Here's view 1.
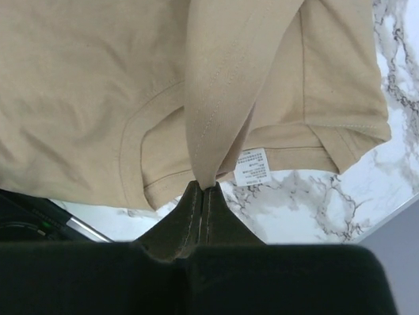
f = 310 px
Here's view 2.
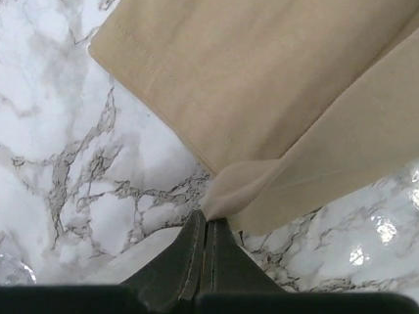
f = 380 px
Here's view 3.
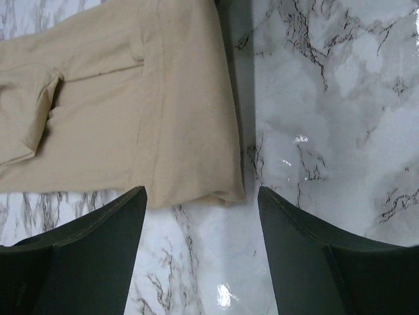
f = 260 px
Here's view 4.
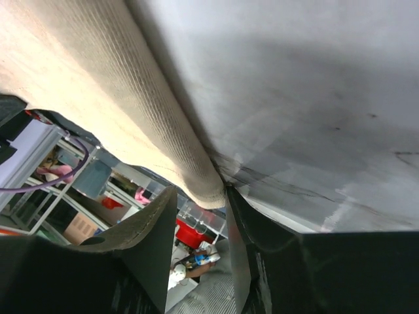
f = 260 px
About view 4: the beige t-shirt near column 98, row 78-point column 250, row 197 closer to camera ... the beige t-shirt near column 98, row 78
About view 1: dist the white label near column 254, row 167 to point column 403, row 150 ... 14.7 cm
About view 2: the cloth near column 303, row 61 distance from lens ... 22.3 cm
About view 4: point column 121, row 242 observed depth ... 7.5 cm
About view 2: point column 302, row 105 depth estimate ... 23.0 cm
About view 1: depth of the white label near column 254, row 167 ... 27.8 cm
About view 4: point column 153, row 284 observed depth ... 9.1 cm
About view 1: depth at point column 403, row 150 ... 28.9 cm
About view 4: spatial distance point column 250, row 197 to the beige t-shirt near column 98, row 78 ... 10.2 cm
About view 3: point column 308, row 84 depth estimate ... 18.2 cm
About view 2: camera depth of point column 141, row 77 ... 25.2 cm
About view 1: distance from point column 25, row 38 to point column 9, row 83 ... 3.6 cm
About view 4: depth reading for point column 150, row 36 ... 5.6 cm
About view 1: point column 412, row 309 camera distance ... 31.3 cm
